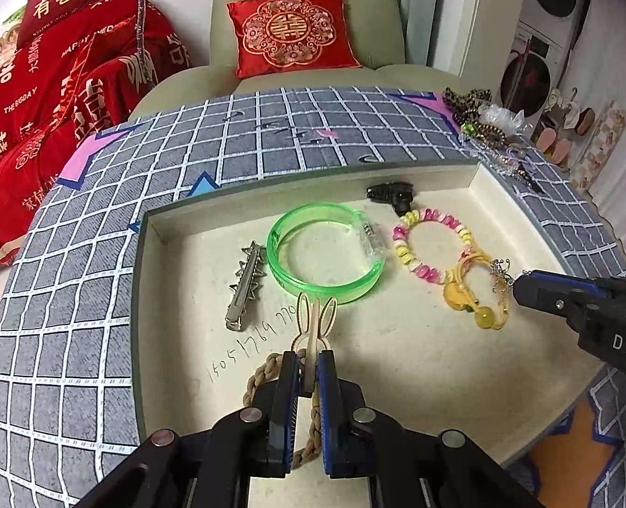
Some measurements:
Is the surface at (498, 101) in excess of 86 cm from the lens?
yep
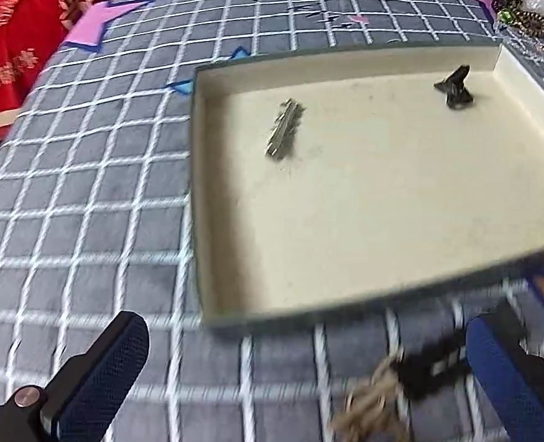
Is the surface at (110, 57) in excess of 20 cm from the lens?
yep
